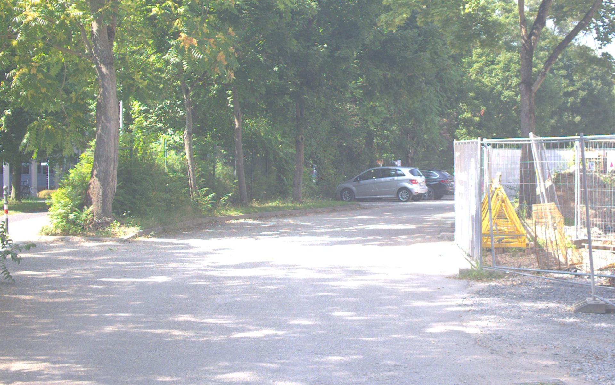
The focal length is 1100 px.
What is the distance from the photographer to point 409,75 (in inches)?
1419

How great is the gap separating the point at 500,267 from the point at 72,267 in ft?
21.6

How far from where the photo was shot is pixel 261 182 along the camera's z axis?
40234 mm

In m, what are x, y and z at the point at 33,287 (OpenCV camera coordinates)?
(-3.50, 1.27, 14.12)

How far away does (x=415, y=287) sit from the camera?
14.8m

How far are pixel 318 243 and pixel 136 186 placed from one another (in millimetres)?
5701

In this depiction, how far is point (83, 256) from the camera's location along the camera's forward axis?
1900 cm

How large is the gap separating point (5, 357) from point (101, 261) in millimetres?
9222

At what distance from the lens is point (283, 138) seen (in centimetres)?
4324

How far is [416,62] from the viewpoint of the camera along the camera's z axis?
35685 millimetres

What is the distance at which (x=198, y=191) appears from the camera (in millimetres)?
28233

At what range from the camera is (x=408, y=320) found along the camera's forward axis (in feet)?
38.5

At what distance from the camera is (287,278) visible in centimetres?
1576

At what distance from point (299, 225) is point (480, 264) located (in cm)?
974

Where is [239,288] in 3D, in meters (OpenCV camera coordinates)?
(-0.87, 1.31, 14.47)

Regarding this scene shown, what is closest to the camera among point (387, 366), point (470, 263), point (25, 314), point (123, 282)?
point (387, 366)

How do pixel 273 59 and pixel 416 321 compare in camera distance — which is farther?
pixel 273 59

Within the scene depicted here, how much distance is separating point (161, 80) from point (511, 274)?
40.6 feet

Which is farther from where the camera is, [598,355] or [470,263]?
[470,263]

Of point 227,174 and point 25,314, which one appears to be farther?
point 227,174

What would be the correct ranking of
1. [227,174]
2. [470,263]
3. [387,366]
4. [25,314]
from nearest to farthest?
1. [387,366]
2. [25,314]
3. [470,263]
4. [227,174]

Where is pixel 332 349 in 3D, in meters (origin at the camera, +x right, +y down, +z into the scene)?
(0.24, 1.43, 9.84)

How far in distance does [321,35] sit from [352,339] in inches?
936
